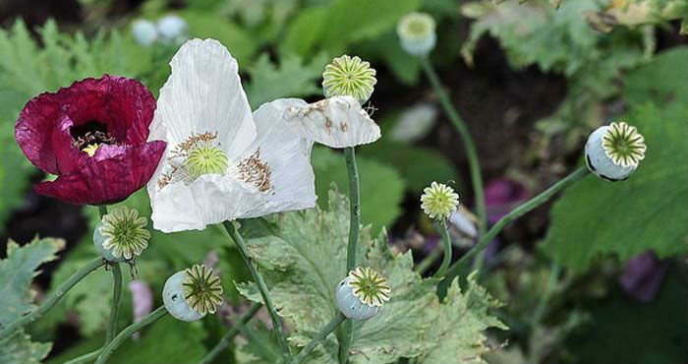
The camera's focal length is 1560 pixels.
How far is the white poppy flower at 222,148 from where the picture was taken? I need it in inches. Number only.
33.1
How big is the depth gap between the surface at 6,64 and the poppy seed pod at 614,151? I need it in inches. Number only.
12.6
How much more distant from the viewpoint is the surface at 631,205 than the surface at 326,235? I need it in inches. Number only.
8.8
